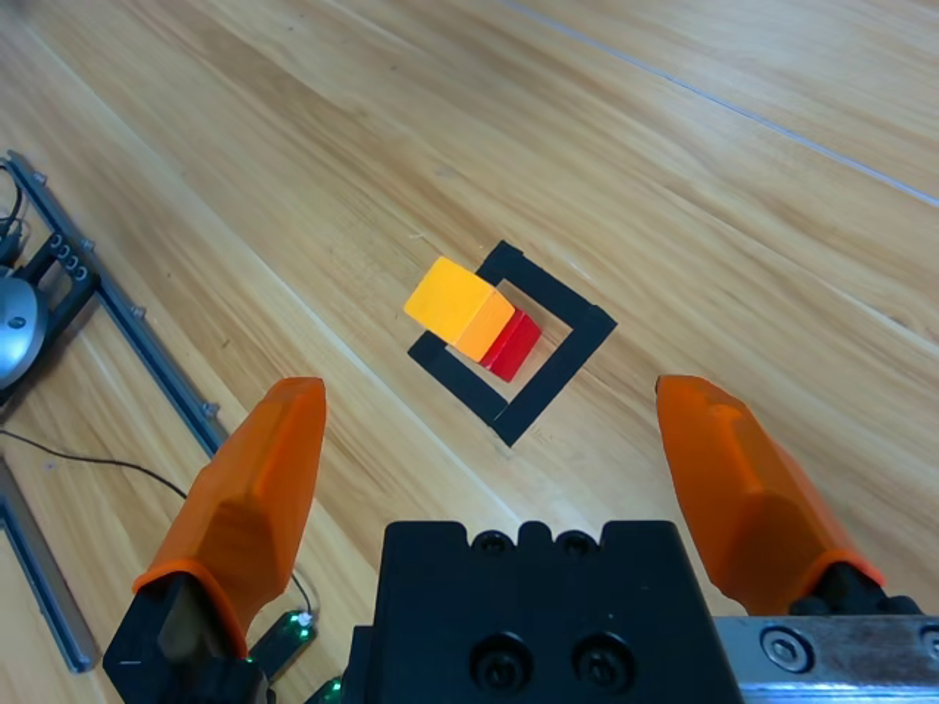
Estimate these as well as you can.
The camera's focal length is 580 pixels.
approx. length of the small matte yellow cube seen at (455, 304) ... 5.3 centimeters
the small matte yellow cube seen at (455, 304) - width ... 3.8 centimeters
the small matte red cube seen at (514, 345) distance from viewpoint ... 34.7 centimeters
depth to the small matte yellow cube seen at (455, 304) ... 30.9 centimeters
